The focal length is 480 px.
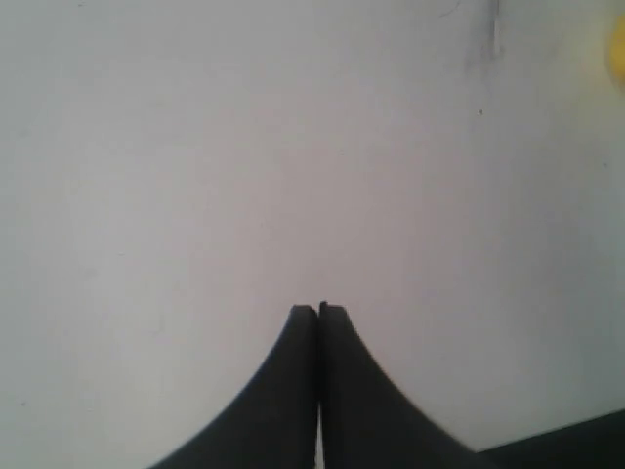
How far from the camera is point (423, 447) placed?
2.49 inches

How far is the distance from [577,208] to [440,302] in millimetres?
100

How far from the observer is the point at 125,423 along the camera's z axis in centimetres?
27.0

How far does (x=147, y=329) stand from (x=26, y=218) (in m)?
0.093

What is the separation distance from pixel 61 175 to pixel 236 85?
4.41 inches

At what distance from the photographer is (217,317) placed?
27.6 centimetres

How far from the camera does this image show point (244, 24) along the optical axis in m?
0.283

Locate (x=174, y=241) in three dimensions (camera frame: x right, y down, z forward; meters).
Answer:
(-0.078, 0.017, 0.277)

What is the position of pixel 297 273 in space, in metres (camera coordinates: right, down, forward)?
(-0.008, 0.035, 0.280)

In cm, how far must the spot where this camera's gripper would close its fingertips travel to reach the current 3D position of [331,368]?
3.3

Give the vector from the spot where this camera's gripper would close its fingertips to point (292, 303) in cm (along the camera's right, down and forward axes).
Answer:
(-1.2, 2.1, 15.9)

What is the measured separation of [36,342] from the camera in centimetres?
27.2

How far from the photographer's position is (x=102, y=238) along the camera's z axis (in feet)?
0.903

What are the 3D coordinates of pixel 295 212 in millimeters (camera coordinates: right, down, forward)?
(-9, 0, 282)

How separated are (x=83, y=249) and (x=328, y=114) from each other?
0.160m

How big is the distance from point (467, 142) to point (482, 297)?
0.303ft

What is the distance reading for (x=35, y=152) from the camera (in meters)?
0.275

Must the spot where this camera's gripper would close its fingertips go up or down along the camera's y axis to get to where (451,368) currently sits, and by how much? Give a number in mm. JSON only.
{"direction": "down", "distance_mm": 59}

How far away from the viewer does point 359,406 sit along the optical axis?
0.074 metres

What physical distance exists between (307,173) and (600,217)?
0.177m

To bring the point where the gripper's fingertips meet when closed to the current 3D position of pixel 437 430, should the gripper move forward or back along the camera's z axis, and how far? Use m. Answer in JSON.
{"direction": "back", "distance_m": 0.051}

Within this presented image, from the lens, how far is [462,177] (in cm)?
28.7
